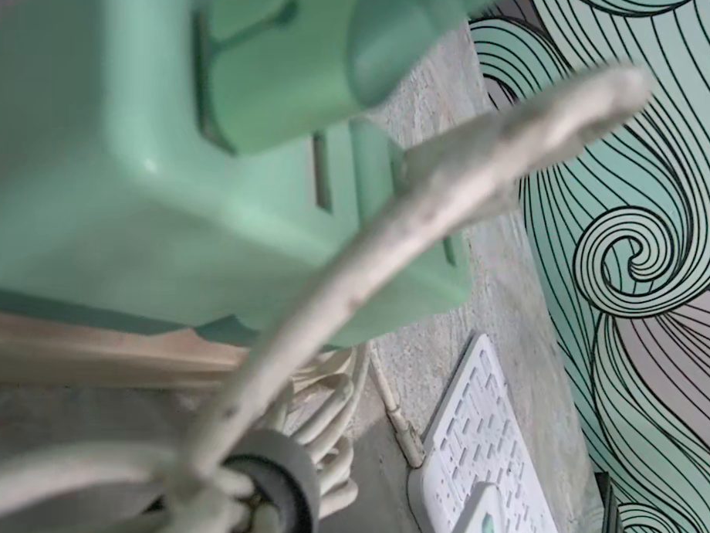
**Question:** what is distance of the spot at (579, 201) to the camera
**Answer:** Depth: 577mm.

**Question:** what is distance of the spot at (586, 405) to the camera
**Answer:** Depth: 606mm.

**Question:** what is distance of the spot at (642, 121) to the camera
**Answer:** Depth: 540mm.

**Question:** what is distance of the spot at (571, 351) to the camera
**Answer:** Depth: 603mm.

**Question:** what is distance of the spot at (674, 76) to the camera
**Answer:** Depth: 525mm.

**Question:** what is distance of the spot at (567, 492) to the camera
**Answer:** Depth: 430mm.

